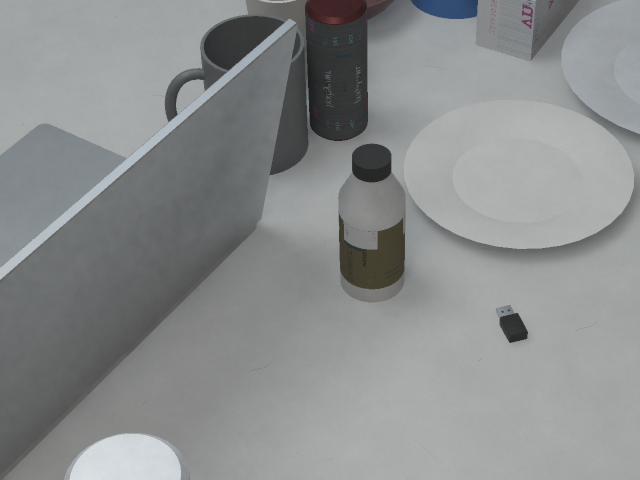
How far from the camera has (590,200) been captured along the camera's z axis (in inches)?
48.78

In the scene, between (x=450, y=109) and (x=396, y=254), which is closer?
(x=396, y=254)

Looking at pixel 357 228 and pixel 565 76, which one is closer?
pixel 357 228

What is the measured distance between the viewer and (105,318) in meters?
1.054

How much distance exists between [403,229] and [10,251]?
0.329 m

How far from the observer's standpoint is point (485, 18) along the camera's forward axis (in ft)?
4.575

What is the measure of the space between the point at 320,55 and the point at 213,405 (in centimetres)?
33.4

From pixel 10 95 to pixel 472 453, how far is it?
59.4 cm

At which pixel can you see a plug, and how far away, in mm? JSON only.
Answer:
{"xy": [511, 324], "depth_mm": 1136}

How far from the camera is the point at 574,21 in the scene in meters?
1.445

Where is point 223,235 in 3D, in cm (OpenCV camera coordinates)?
(-7.8, -0.4, 117.6)

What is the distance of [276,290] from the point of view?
1.184 meters

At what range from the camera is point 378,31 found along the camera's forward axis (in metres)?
1.442

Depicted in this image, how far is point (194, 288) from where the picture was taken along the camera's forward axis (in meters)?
1.183

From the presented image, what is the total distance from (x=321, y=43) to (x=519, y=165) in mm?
205

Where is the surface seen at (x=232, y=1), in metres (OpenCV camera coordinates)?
(-0.089, -0.243, 1.487)

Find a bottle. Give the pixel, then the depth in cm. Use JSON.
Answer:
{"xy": [372, 227], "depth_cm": 111.5}

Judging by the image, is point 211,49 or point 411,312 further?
point 211,49

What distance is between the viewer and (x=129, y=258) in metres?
1.032
